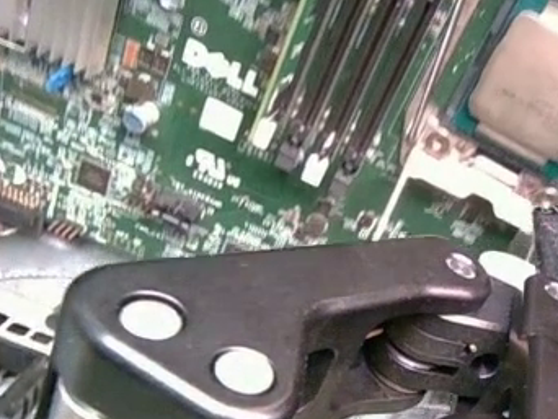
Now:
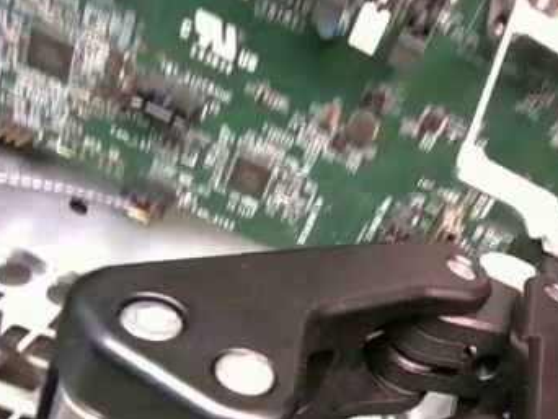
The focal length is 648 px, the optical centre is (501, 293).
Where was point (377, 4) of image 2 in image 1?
[321, 151]
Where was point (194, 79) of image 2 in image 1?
[196, 192]
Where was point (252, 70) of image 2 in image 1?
[236, 187]
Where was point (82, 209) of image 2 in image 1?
hidden
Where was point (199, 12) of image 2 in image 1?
[199, 150]
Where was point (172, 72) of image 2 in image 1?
[180, 187]
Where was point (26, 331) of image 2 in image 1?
hidden
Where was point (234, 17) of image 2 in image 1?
[223, 153]
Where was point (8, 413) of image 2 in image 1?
out of view
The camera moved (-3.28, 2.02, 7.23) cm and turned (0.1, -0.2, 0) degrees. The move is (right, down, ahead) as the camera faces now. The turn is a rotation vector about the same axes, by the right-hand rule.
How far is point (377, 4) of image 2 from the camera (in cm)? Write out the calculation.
In image 1: (321, 151)
Lens distortion: small
With the camera's turn undone = (321, 151) rotated by (-0.1, 0.2, 0) degrees = (324, 152)
Disparity in y = 152 - 4 = 148 px
Pixels from centre = 152 - 293 = -141 px
Depth = (focal length · move down - pixels from centre · move ahead) / disparity = (648 · 2.02 - (-141) · 7.23) / 148 = (1308.96 - (-1019.43)) / 148 = 2328.39 / 148 = 15.7 cm
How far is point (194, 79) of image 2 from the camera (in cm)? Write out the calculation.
In image 1: (196, 192)
Lens distortion: small
With the camera's turn undone = (196, 192) rotated by (-0.1, 0.2, 0) degrees = (199, 193)
Disparity in y = 193 - 79 = 114 px
Pixels from centre = 193 - 293 = -100 px
Depth = (focal length · move down - pixels from centre · move ahead) / disparity = (648 · 2.02 - (-100) · 7.23) / 114 = (1308.96 - (-723)) / 114 = 2031.96 / 114 = 17.8 cm
